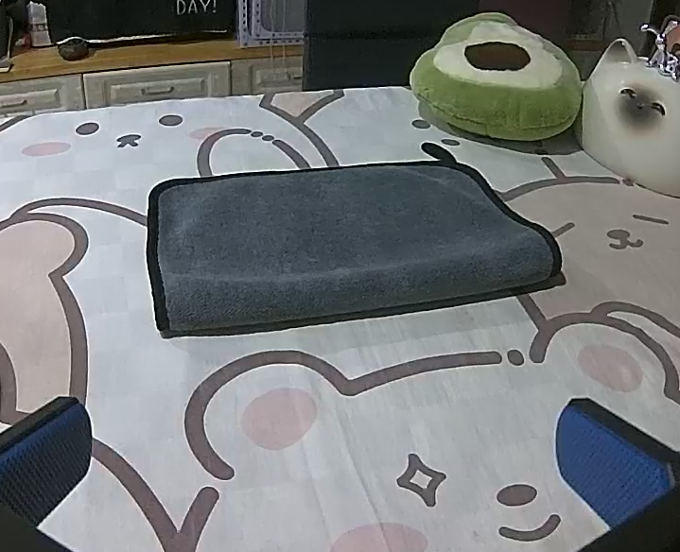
Operator: Calculate the distance from the point at (325,389) to the point at (568,158).
1: 804 millimeters 2: 198 millimeters 3: 1619 millimeters 4: 400 millimeters
Robot: 4: 400 millimeters
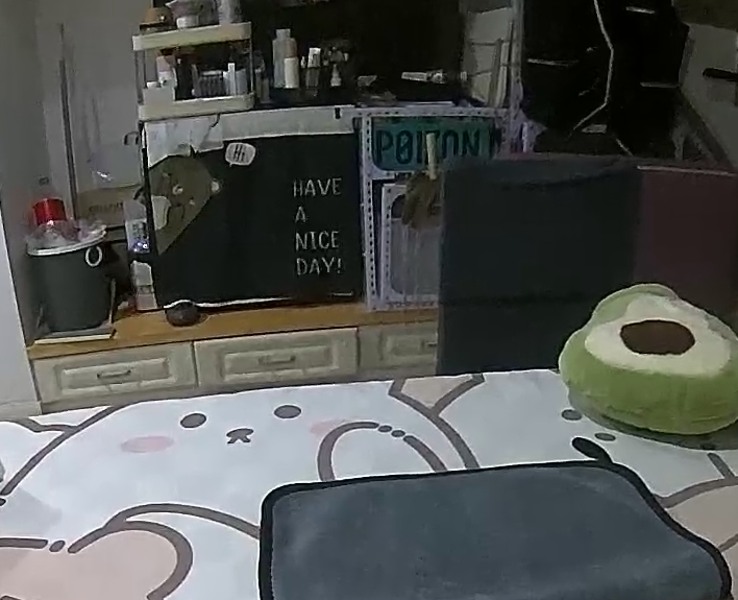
Operator: Calculate the distance from the point at (70,98) to the point at (481,355).
1: 1688 millimeters 2: 1169 millimeters 3: 2437 millimeters 4: 3518 millimeters
Robot: 1: 1688 millimeters
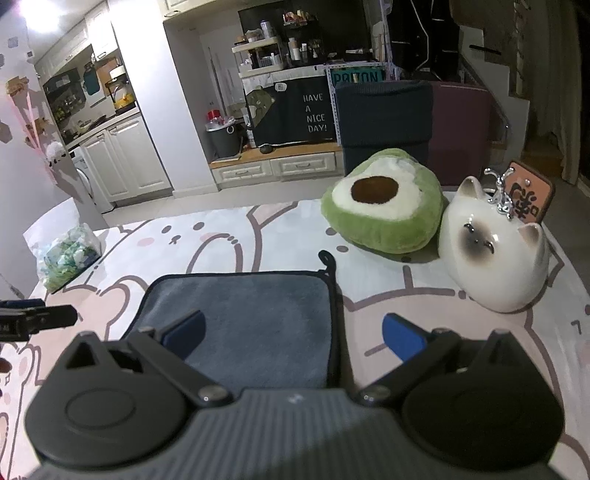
Operator: Calculate the distance from the point at (429,310) to the point at (217,38).
1: 6602 millimeters 2: 4713 millimeters 3: 3364 millimeters 4: 2401 millimeters
Robot: 4: 2401 millimeters
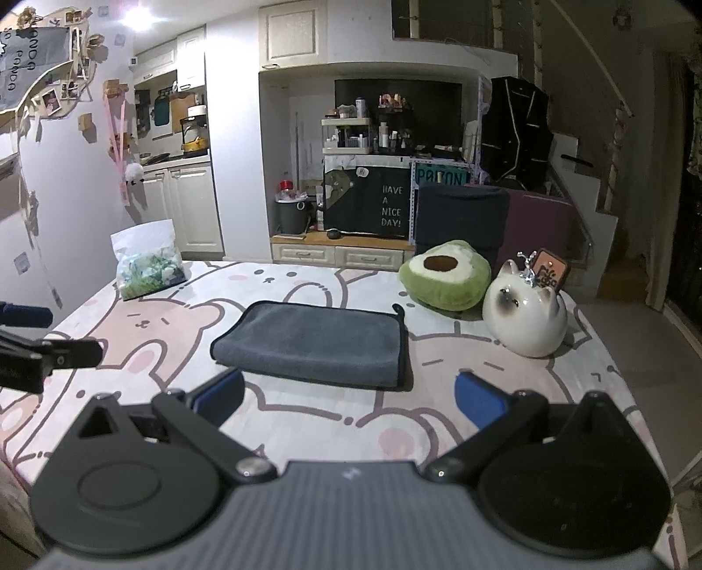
Operator: Calculate the distance from the point at (163,402) to the point at (427,276).
1: 962 millimeters 2: 545 millimeters
Robot: 2: 545 millimeters
